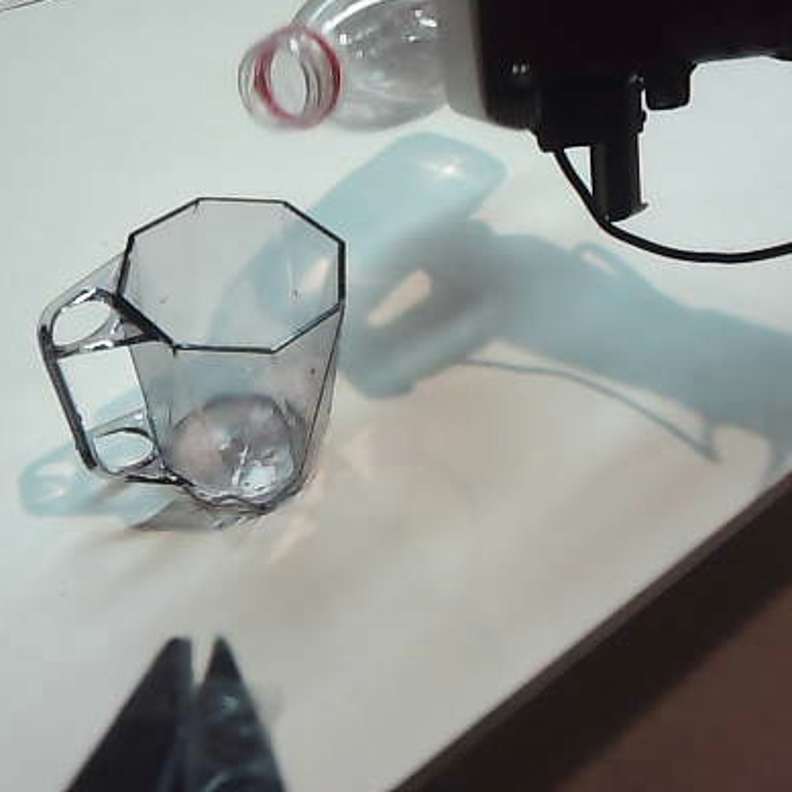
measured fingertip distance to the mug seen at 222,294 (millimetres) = 264
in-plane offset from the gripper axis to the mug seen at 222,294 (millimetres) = left by 18, then down by 89
